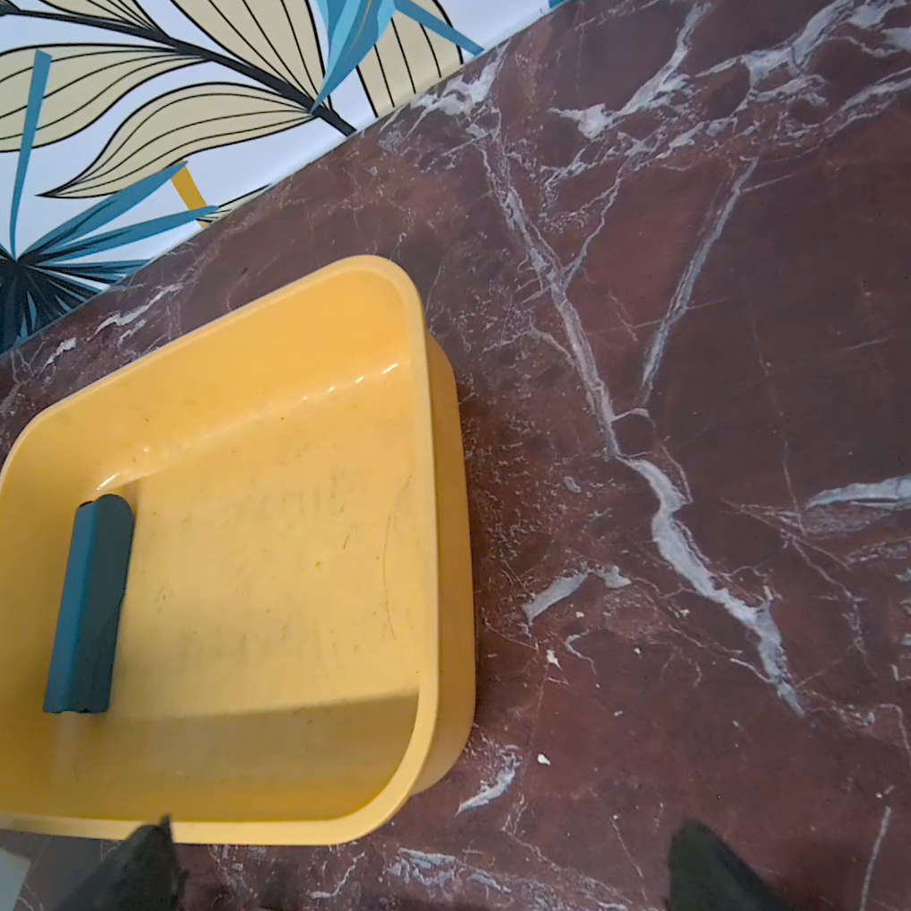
The distance separating the yellow tray at (x=271, y=437) from the fingertips is 33.3 cm.
